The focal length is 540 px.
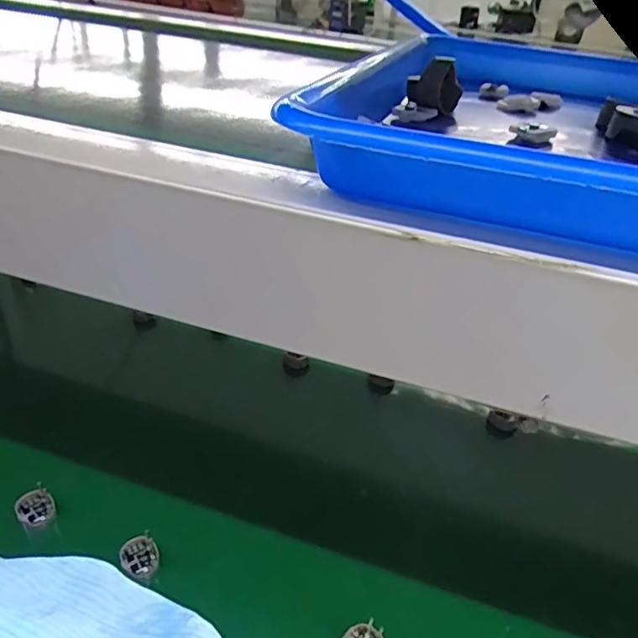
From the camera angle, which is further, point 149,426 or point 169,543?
point 149,426

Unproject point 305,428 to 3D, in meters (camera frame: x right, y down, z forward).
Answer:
(-0.024, 0.206, 1.016)

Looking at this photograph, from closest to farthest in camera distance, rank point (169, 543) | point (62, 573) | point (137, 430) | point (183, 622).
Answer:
point (183, 622) → point (62, 573) → point (169, 543) → point (137, 430)

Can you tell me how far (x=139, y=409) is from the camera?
1066mm

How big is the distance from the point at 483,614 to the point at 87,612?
0.268 meters

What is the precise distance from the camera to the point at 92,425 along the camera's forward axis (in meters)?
1.056

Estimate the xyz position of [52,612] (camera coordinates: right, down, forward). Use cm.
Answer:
(-15.1, 16.6, 30.6)

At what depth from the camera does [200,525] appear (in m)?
0.436

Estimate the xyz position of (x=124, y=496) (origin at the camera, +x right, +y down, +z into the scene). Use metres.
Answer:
(-0.161, 0.147, 0.449)

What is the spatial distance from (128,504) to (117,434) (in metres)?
0.704

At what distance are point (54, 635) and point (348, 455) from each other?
78.7 cm

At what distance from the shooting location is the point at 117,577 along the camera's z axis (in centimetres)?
35.4

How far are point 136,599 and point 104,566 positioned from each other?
37mm

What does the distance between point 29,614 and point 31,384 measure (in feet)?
2.393

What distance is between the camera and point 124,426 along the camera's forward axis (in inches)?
42.78

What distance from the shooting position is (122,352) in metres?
0.942

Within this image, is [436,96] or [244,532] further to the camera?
[244,532]

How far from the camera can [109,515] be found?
43.7 centimetres

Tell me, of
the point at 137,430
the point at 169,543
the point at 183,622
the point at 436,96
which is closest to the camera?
the point at 436,96

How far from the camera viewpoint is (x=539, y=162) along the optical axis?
146mm

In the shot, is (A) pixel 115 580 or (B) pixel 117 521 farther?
(B) pixel 117 521

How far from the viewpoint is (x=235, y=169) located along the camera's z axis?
21.9 cm
